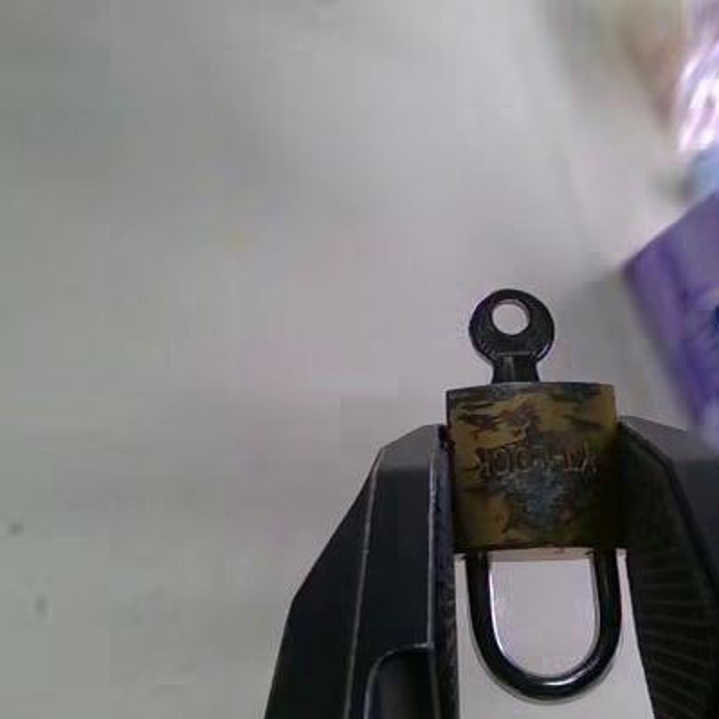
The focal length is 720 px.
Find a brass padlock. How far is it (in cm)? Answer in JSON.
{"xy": [534, 444], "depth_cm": 9.4}
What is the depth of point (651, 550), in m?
0.079
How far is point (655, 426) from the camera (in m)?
0.097
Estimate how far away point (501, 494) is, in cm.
9.3
